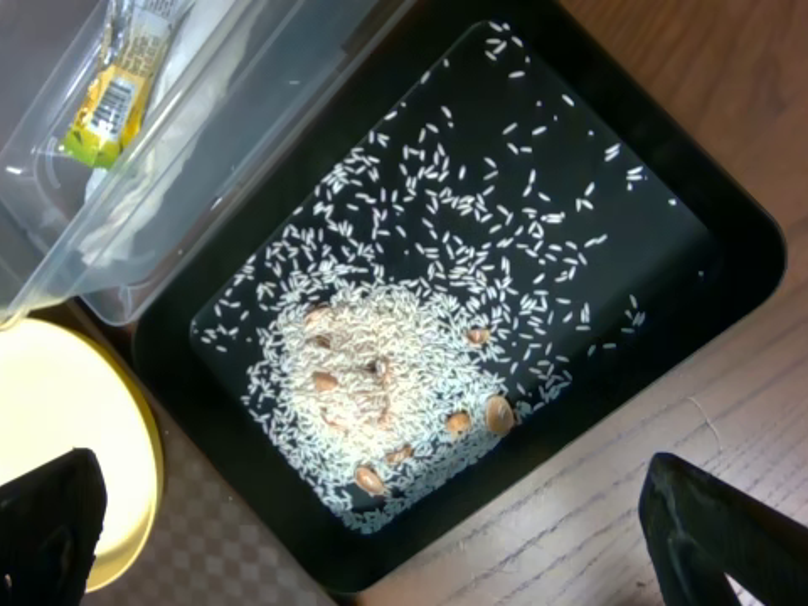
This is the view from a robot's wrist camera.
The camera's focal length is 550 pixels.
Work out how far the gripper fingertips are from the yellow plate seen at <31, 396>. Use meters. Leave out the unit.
0.354

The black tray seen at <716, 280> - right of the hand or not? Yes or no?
Yes

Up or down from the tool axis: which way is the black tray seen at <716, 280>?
down

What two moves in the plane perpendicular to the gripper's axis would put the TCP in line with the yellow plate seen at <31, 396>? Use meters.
0.227 to the left, 0.140 down

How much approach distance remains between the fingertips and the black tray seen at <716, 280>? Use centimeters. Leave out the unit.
16.0

